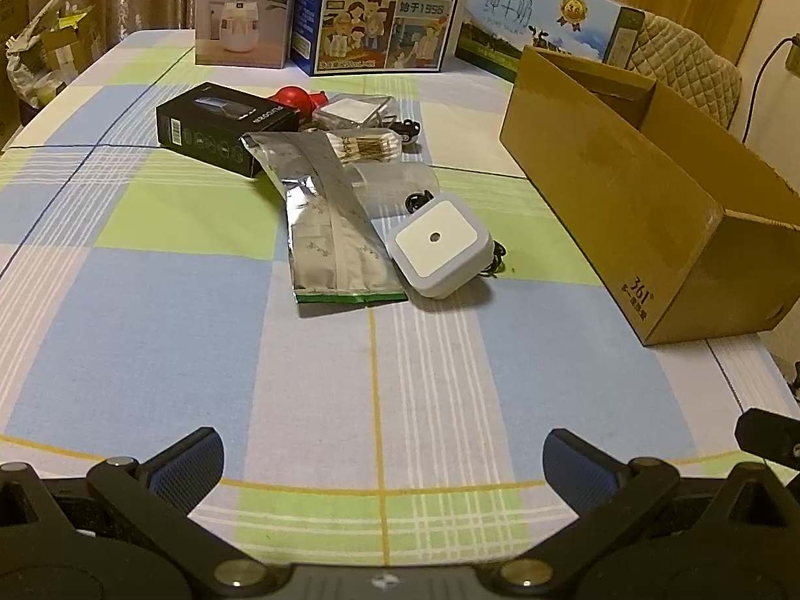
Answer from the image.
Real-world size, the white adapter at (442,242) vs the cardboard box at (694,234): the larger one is the cardboard box.
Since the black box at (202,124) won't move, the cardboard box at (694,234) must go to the left in the image to meet it.
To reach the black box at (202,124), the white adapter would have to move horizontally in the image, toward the left.
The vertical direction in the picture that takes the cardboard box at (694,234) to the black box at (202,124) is up.
